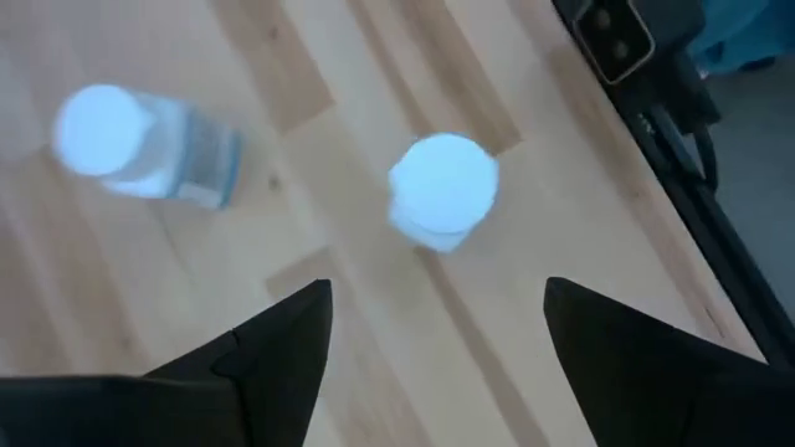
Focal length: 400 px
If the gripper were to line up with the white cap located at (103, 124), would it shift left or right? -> left
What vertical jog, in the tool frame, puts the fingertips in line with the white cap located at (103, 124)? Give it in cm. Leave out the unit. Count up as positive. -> 3.9
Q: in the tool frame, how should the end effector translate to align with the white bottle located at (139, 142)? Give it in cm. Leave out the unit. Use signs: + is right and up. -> (-12.0, 3.2)
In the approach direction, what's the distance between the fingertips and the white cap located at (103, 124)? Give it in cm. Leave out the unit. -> 7.7
